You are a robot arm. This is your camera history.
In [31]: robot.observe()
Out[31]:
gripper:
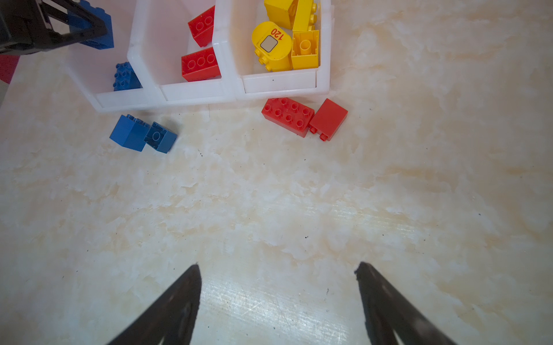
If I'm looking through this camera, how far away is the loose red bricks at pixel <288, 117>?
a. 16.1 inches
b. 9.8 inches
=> b
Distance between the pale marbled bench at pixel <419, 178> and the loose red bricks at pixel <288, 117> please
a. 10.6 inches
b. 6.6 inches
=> b
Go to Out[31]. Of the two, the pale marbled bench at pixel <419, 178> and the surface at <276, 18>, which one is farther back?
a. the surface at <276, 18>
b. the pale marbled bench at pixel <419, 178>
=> a
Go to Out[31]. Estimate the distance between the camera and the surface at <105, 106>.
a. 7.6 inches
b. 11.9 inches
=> b
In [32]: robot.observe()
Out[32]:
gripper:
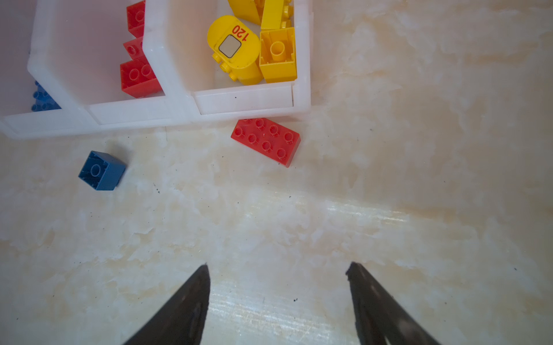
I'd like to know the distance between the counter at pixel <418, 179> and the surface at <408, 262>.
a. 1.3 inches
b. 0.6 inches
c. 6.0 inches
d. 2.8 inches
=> d
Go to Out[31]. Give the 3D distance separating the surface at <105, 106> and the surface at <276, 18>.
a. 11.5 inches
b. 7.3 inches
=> a
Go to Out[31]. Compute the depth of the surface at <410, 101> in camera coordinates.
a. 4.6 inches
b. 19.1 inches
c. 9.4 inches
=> c
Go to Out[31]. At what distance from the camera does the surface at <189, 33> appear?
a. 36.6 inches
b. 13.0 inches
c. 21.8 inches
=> b
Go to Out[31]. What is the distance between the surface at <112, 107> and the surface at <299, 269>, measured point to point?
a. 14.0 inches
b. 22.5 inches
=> a
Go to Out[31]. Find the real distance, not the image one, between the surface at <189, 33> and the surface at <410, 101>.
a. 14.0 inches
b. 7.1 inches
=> a
